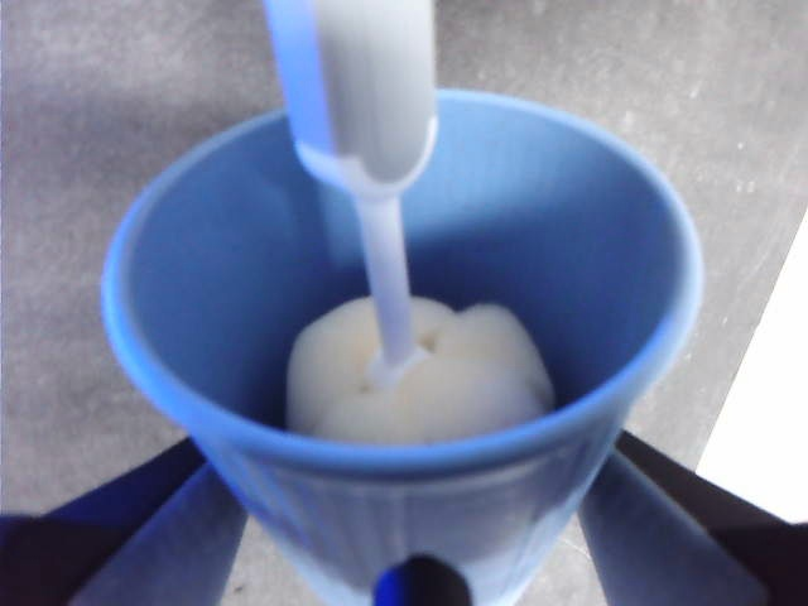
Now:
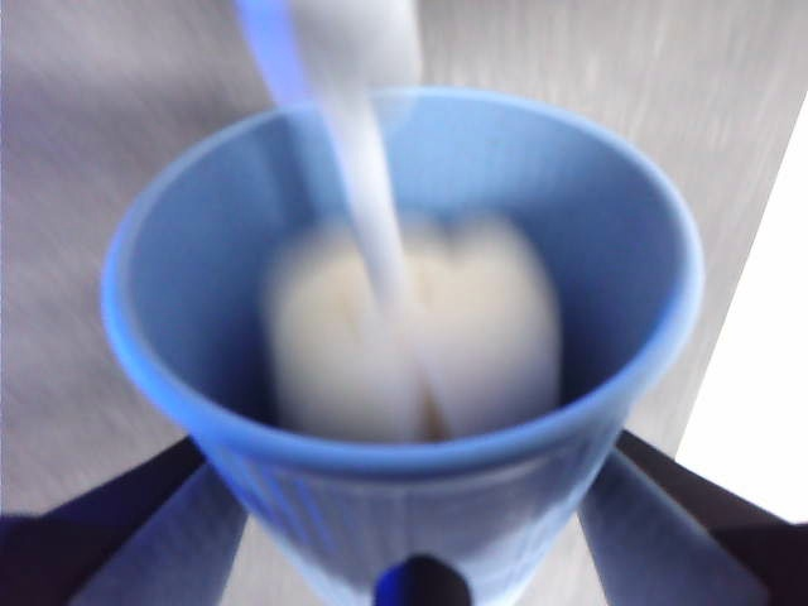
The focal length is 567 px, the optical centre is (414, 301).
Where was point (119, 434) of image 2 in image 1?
hidden
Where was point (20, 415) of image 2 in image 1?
[99, 432]
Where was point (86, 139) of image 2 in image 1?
hidden
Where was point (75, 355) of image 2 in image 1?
hidden
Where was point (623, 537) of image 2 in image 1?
on the gripper
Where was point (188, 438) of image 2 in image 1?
on the gripper
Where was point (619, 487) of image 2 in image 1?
on the gripper
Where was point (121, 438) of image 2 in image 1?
hidden
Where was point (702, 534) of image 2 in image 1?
on the gripper
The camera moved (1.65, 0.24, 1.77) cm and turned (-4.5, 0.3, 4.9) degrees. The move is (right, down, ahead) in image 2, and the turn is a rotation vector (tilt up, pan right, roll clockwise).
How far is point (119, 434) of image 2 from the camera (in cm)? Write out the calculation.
Same point in image 1: hidden, so can't triangulate
Depth: about 18.5 cm
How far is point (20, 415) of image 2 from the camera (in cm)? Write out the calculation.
Same point in image 1: (99, 432)
Lens distortion: small
With the camera's turn undone = (99, 432) rotated by (4.5, -0.3, -4.9) degrees = (111, 412)
Shift in x = 111 - 20 = 91 px
Pixels from centre = 111 - 414 = -303 px
Depth = (focal length * move right - pixels from centre * move ahead) / shift = (567 * 1.65 - (-303) * 1.77) / 91 = (935.55 - (-536.31)) / 91 = 1471.86 / 91 = 16.2 cm
